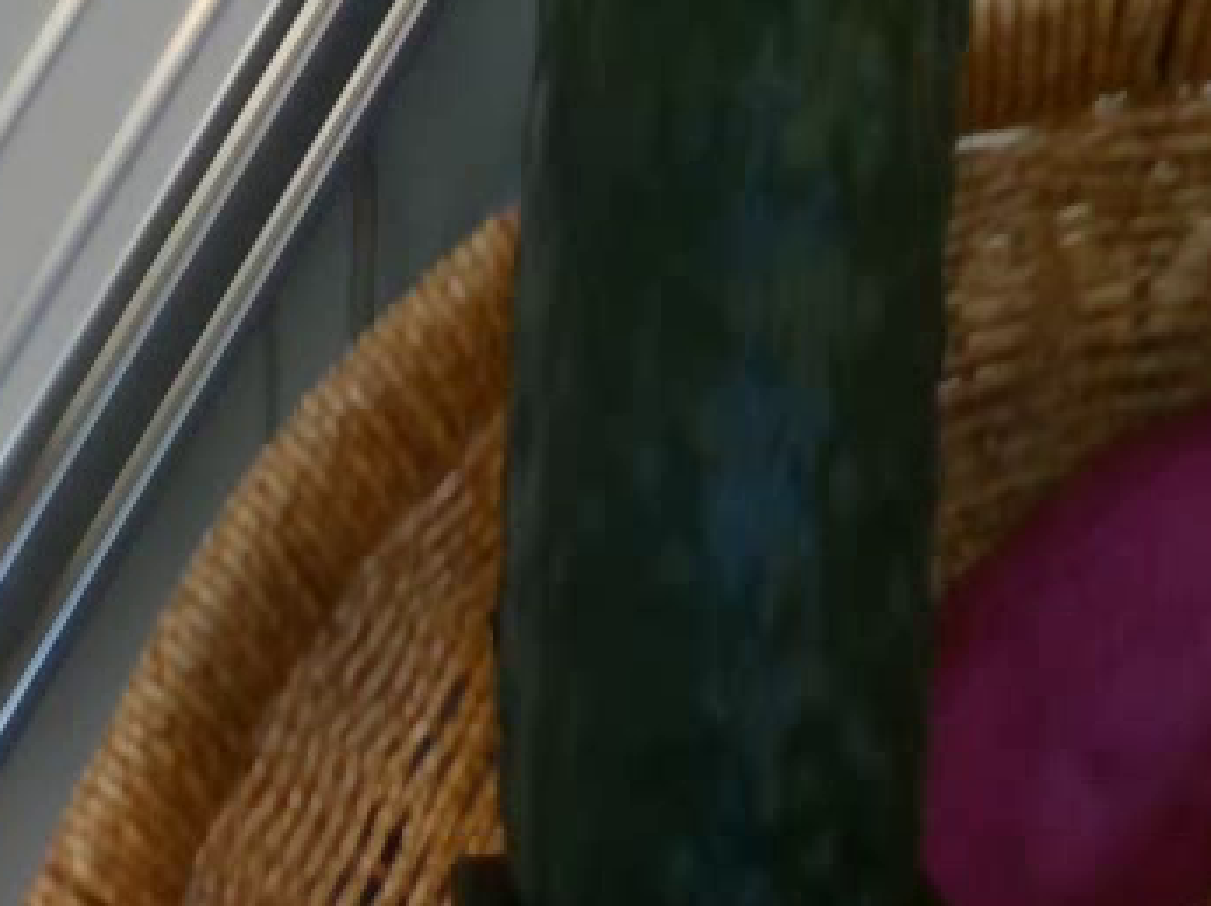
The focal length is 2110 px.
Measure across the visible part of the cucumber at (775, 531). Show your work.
Real span: about 2.9 cm
Endpoints: (504, 517), (930, 539)
Apparent span = sqrt((930 - 504)^2 + (539 - 517)^2) = 427 px
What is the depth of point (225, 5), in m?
0.433
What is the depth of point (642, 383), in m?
0.136
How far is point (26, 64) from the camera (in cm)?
44.8
